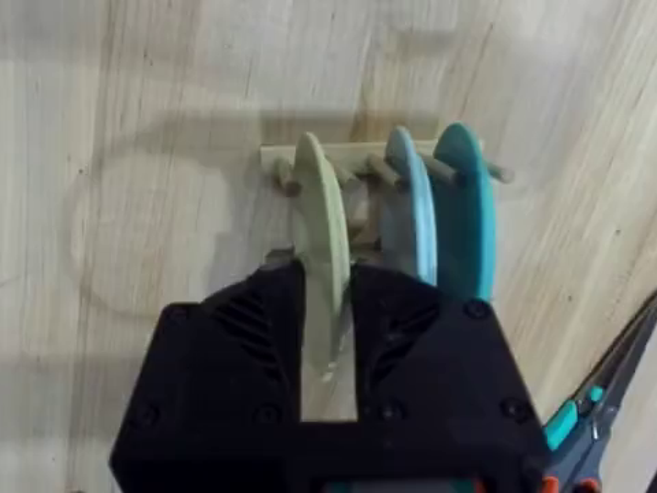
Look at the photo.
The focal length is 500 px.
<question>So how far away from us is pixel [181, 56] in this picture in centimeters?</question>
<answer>26.0 cm</answer>
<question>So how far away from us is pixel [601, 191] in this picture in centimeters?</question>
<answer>32.2 cm</answer>
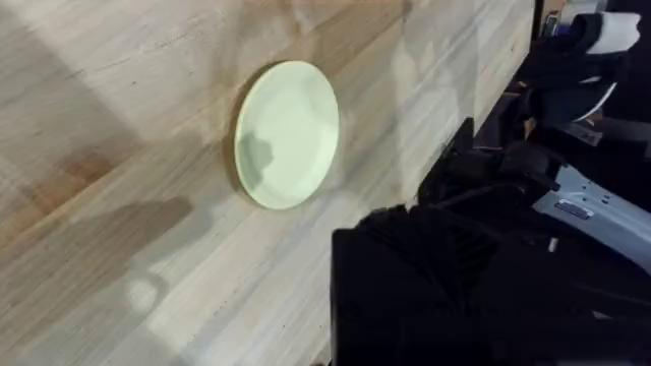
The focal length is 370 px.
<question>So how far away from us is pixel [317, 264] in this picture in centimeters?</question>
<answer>37.8 cm</answer>
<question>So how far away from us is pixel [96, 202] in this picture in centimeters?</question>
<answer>19.4 cm</answer>
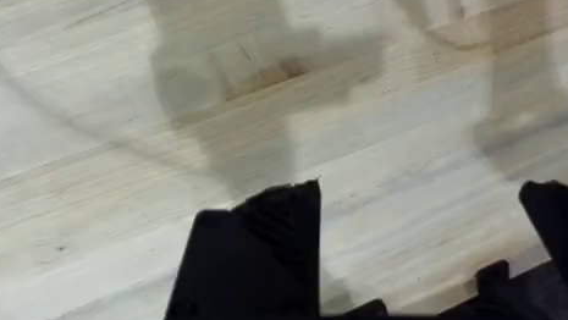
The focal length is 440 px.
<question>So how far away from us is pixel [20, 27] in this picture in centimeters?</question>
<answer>33.4 cm</answer>
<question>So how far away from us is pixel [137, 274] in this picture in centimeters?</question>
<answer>43.5 cm</answer>
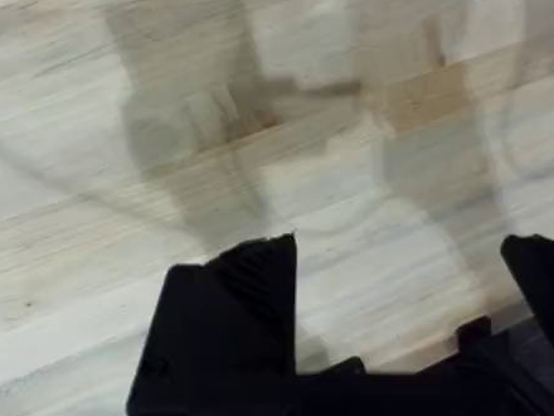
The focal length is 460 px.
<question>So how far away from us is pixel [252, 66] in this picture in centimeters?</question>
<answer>37.3 cm</answer>
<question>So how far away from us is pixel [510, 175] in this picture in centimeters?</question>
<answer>48.9 cm</answer>
